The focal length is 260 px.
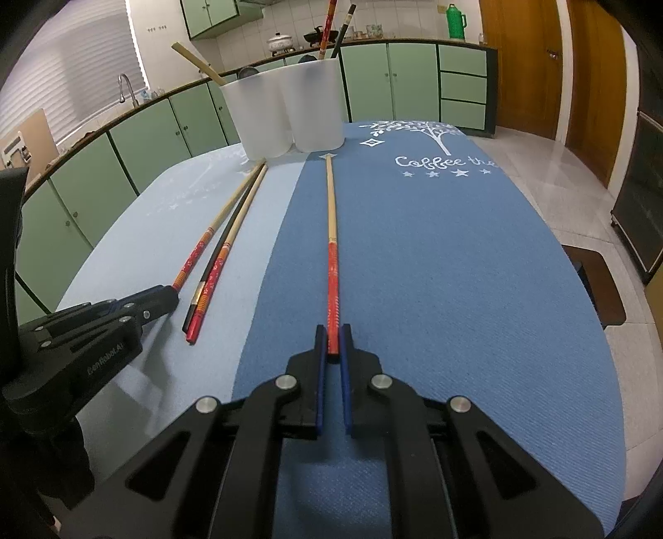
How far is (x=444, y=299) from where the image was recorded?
0.434ft

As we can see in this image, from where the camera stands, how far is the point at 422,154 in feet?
0.856

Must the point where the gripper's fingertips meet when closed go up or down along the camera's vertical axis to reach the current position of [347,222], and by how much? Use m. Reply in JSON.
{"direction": "up", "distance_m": 0.073}

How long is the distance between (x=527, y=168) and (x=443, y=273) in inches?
68.90

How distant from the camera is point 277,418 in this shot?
6.0 centimetres

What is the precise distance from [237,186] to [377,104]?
190.7 centimetres

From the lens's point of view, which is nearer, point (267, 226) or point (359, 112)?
point (267, 226)

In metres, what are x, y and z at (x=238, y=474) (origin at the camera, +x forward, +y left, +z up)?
(0.038, 0.020, -0.043)

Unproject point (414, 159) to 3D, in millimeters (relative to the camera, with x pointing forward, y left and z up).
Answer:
(253, -91, 124)

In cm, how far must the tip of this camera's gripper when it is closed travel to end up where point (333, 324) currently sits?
0.9

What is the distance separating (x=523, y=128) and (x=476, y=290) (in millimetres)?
2826

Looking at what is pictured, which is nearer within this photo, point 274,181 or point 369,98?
point 274,181

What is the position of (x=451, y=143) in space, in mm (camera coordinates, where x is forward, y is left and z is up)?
(277, -155, 167)

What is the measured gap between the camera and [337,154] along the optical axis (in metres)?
0.289

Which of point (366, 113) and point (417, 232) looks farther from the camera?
point (366, 113)

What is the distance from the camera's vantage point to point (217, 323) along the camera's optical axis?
14.6 centimetres

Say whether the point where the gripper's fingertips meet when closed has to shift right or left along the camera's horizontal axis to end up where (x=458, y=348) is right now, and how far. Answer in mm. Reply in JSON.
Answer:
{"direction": "right", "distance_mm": 62}

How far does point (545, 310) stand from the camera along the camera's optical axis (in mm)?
111

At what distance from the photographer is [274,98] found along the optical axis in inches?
10.11

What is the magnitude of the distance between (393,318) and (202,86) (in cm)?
212.9

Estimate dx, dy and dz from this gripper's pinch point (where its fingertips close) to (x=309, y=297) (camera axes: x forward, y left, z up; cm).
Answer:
(2.0, 1.4, 2.1)

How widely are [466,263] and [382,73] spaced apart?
199.8cm

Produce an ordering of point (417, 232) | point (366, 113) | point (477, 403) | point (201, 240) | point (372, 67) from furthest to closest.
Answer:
point (366, 113)
point (372, 67)
point (201, 240)
point (417, 232)
point (477, 403)

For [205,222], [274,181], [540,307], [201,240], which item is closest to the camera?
[540,307]

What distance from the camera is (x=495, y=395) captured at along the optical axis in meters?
0.090

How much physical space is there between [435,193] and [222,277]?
0.188 meters

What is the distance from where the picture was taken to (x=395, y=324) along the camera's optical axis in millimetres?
128
